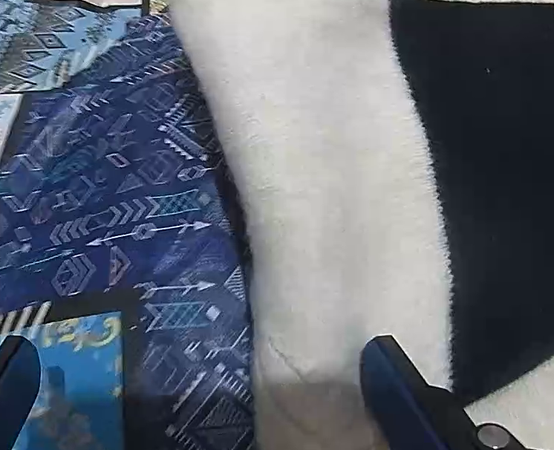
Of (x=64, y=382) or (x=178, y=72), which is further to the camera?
(x=178, y=72)

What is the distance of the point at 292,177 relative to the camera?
0.405ft

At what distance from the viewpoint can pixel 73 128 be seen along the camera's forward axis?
0.185 metres

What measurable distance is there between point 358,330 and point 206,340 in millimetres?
45

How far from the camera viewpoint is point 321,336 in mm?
109

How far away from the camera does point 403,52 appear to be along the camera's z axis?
14.8 cm

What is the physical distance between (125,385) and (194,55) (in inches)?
4.03

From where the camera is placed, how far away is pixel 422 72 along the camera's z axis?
0.479 ft

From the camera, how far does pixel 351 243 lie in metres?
0.119

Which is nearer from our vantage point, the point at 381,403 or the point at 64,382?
the point at 381,403

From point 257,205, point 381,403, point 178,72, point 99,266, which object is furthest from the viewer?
point 178,72

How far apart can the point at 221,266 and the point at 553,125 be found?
12.7 centimetres

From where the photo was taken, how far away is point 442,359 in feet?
0.362

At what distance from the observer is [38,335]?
138 millimetres

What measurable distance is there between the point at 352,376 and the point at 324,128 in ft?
0.225

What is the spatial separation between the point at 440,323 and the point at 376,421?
0.033 meters

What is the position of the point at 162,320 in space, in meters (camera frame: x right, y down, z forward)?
(-0.033, 0.028, 0.130)

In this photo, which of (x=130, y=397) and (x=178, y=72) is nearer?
(x=130, y=397)

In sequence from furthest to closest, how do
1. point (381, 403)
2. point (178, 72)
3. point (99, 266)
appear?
1. point (178, 72)
2. point (99, 266)
3. point (381, 403)

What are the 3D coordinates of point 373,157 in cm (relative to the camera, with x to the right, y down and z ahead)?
(2.8, -1.9, 13.0)

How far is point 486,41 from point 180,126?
0.407 ft

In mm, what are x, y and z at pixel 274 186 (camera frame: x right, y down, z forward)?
(-1, -10, 122)

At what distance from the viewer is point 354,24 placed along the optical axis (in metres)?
0.143
